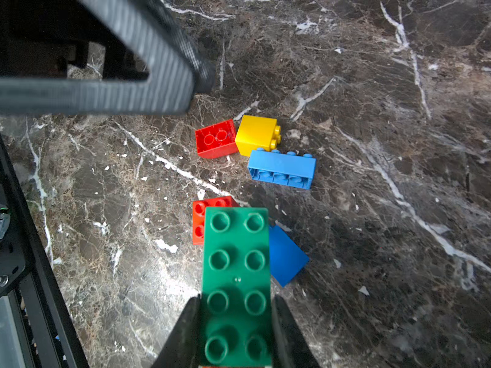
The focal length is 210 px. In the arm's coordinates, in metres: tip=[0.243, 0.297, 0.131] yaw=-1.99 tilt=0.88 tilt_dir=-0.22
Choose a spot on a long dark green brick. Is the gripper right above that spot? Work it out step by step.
Long dark green brick: pixel (235, 261)
Spot straight below the gripper: (233, 306)
Error right in the picture ≈ 0.004 m
Error up in the picture ≈ 0.018 m
Picture right, in the arm's axes = (cos(yaw), sin(yaw)) = (cos(-1.99), sin(-1.99)) = (-0.407, -0.913)
Picture up, in the arm's axes = (-sin(yaw), cos(yaw)) = (0.913, -0.407)
Move = error right * picture right + error up * picture up = 0.004 * (-0.407, -0.913) + 0.018 * (0.913, -0.407) = (0.015, -0.011) m
Goal = tip + move = (0.243, 0.297) + (0.015, -0.011) = (0.258, 0.286) m
Length of the move = sqrt(0.015^2 + (-0.011)^2) = 0.019 m
Lined up (within 0.02 m)? 0.019 < 0.02, so yes
